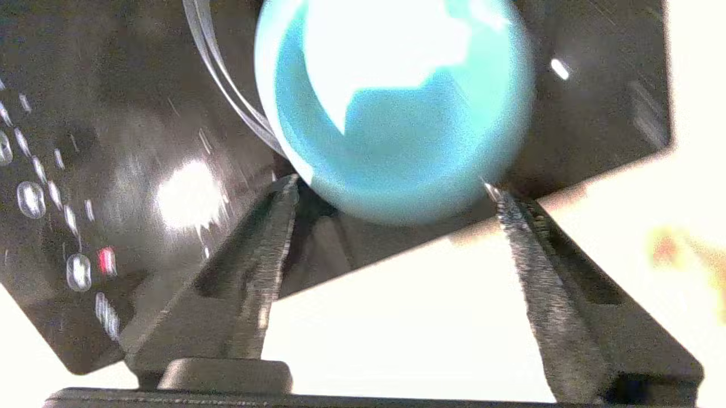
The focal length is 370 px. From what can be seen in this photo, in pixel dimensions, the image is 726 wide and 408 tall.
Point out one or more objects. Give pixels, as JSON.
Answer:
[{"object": "light blue bowl", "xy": [392, 113]}]

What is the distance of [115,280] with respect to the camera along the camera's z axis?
24.0cm

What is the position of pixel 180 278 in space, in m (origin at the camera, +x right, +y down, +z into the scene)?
(-0.123, 0.047, 0.245)

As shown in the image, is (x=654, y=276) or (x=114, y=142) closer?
(x=114, y=142)

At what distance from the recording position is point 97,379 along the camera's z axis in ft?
0.828

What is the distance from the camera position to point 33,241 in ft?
0.744

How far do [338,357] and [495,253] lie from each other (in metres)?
0.143

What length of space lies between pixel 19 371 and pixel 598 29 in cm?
45.5

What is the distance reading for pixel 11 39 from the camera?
20.2 centimetres

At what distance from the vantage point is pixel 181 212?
0.777 ft

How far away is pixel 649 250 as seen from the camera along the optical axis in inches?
11.84

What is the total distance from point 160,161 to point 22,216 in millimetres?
90

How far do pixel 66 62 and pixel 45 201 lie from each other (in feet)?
0.279

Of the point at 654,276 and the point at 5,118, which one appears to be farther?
the point at 654,276

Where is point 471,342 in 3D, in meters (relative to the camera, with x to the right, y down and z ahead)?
(0.086, 0.108, 0.295)

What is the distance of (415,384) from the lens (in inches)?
11.70

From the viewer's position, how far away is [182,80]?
220 mm
